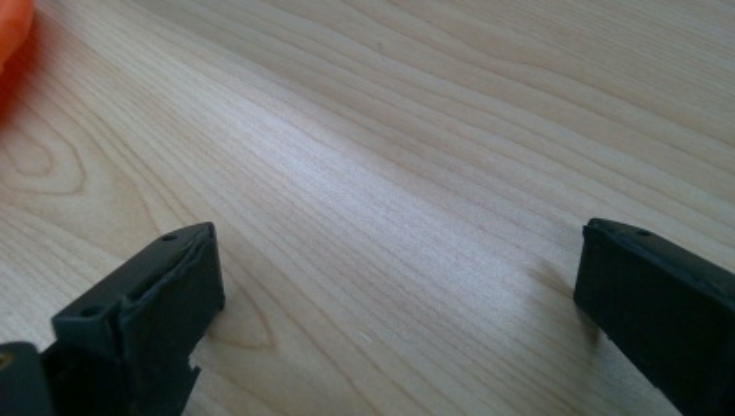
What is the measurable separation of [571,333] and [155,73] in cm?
15.6

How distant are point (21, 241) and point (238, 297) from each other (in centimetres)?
6.5

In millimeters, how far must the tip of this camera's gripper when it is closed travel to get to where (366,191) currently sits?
14

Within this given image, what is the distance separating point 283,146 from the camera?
0.393ft

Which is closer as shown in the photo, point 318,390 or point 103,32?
point 318,390

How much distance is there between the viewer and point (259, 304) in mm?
98

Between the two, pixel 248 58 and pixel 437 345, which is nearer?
pixel 437 345

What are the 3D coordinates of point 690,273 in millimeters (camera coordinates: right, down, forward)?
(52, 11, 60)

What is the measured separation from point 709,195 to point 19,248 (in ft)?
0.654

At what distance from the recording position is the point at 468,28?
0.474 feet

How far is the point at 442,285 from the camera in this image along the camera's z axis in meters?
0.100

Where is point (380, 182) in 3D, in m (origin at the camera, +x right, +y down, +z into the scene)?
(0.004, -0.007, 0.114)

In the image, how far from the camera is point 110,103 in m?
0.128

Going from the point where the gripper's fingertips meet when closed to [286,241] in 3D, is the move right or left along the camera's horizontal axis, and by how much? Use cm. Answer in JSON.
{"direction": "left", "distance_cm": 3.1}

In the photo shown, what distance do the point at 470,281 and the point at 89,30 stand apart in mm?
168

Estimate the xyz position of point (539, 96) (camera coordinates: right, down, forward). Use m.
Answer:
(0.059, -0.038, 0.129)

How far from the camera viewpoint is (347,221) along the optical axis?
108 mm

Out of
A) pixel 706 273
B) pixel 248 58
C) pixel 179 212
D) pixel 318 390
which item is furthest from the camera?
pixel 248 58

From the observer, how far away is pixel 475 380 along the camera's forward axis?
0.089m

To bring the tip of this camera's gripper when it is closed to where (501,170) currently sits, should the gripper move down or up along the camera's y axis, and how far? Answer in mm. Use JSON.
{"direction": "up", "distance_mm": 18}

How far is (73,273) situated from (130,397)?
65mm

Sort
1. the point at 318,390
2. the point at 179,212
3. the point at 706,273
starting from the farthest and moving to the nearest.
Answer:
the point at 179,212
the point at 318,390
the point at 706,273

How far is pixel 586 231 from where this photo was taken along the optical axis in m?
0.081

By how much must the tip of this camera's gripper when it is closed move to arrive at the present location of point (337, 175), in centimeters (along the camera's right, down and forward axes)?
(-1.8, -1.6, 0.2)

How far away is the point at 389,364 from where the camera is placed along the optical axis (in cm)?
9.1

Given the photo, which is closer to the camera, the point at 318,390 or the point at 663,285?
the point at 663,285

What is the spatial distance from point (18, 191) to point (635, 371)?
17.6 centimetres
